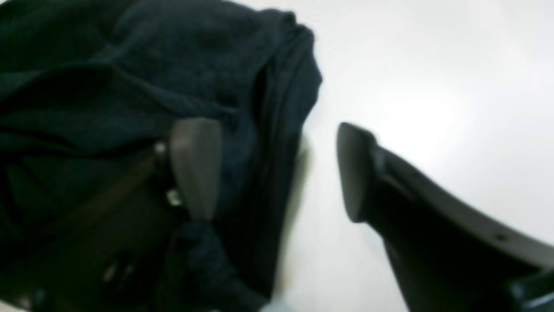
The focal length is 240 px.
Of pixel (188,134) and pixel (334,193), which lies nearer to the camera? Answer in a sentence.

Of pixel (188,134) and pixel (334,193), the shallower in depth is pixel (188,134).

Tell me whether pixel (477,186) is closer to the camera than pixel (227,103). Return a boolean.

false

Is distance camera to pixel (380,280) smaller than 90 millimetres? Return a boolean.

false

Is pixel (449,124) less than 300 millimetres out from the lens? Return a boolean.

true

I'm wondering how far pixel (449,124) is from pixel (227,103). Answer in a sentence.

In the real scene, pixel (227,103) and pixel (449,124) are separated by 127 millimetres, point to point.

